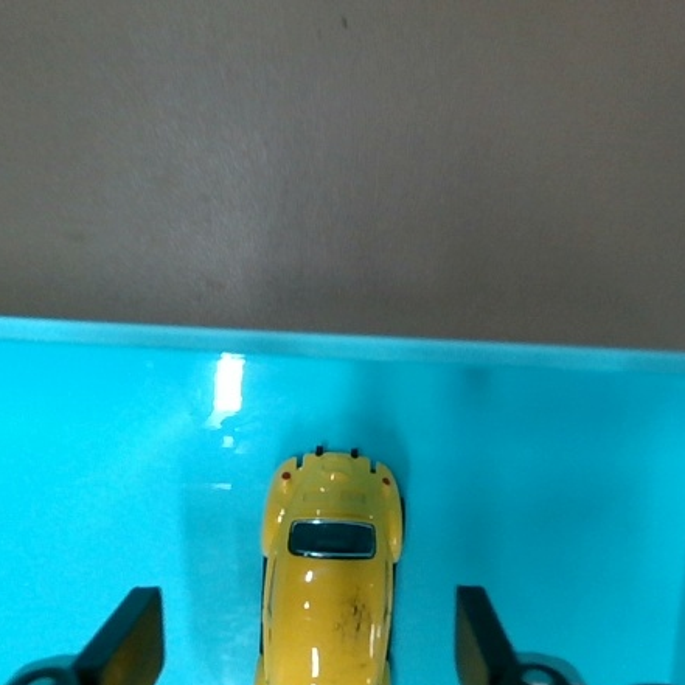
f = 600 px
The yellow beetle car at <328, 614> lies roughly 0.7cm from the fingertips.
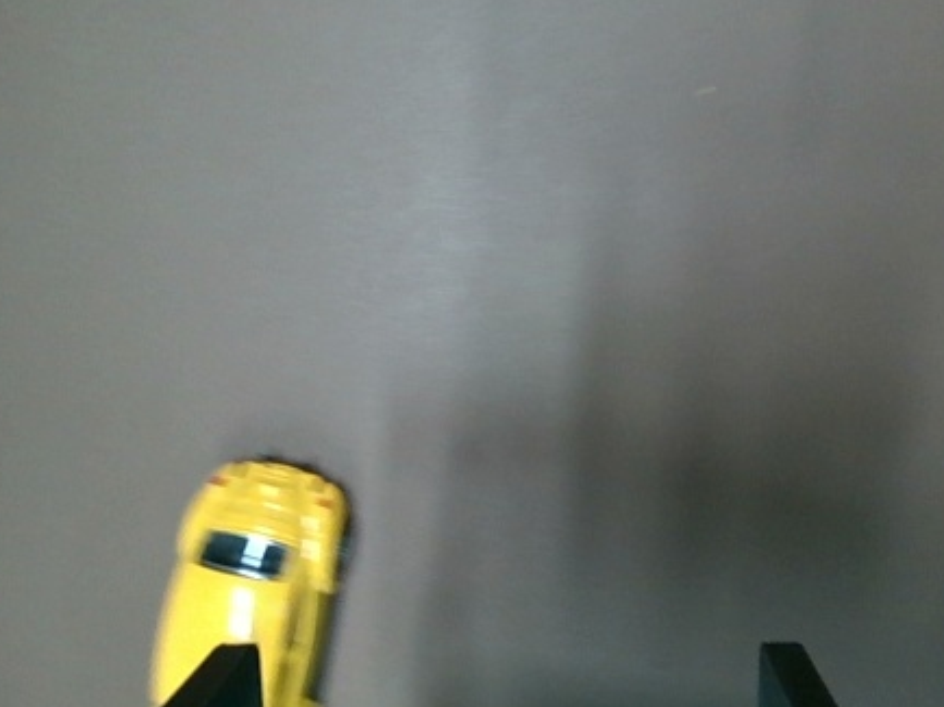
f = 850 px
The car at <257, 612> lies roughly 11.7cm from the fingertips.
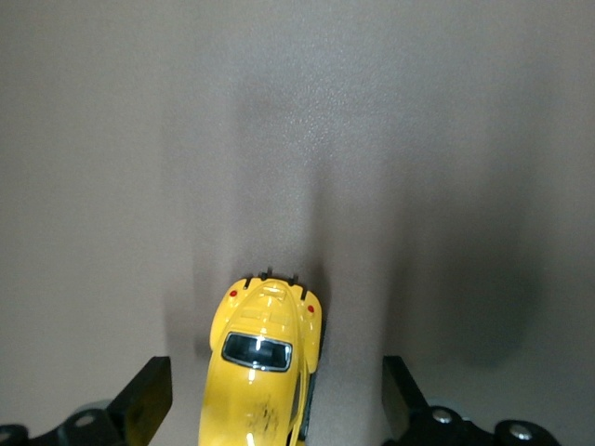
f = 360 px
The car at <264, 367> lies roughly 3.2cm from the fingertips.
